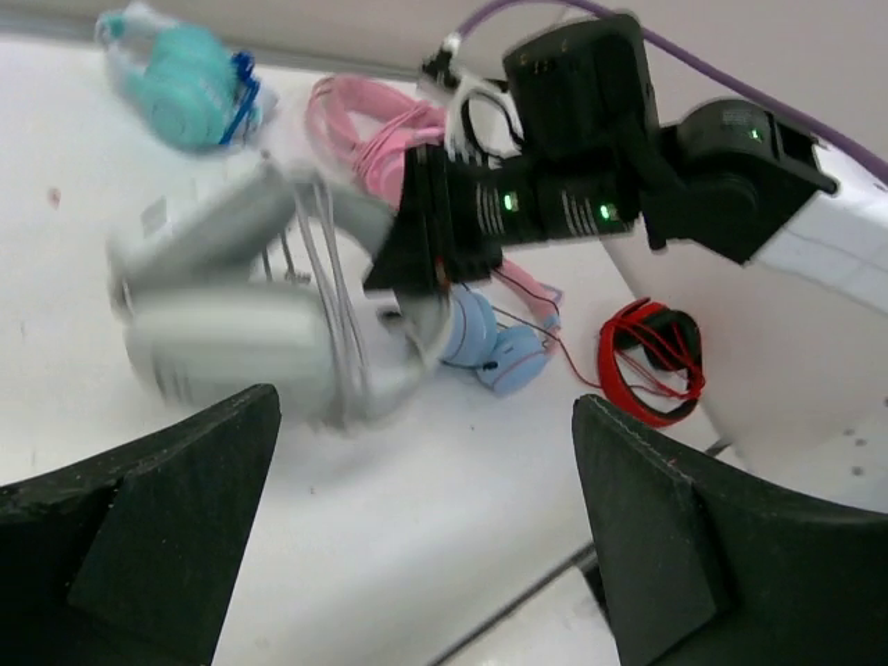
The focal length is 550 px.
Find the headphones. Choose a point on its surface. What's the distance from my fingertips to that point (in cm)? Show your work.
Where the fingertips would meet: at (421, 399), depth: about 14.9 cm
Headphones: at (196, 90), depth: about 52.4 cm
Ahead = object depth - fingertip depth = 52.4 - 14.9 = 37.5 cm
Right of the fingertips: about -23.4 cm
Down from the fingertips: about -25.6 cm
Straight-line distance = sqrt(ahead^2 + right^2 + down^2) = sqrt(37.5^2 + (-23.4)^2 + (-25.6)^2) = 51.1 cm
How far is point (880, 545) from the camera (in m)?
0.045
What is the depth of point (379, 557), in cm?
48.1
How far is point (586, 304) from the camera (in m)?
0.808
